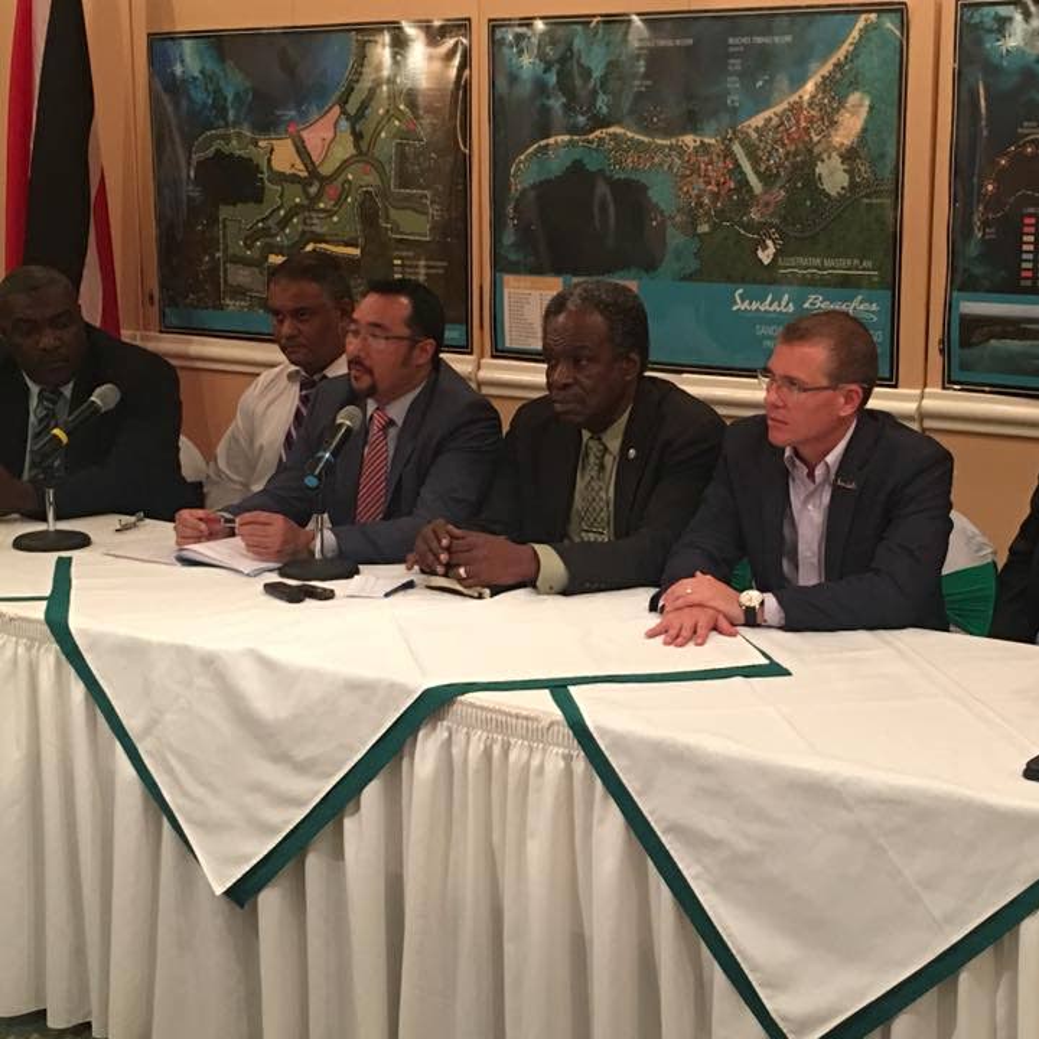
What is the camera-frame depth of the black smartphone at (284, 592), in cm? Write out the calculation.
Edge pixels: (262, 587), (306, 596)
Real size across the line of sight: about 8.7 cm
Size in pixels = sqrt((306 - 262)^2 + (596 - 587)^2) = 45 px
Focal length: about 1660 px
Depth = focal length * real size / size in pixels = 1660 * 8.7 / 45 = 320.9 cm
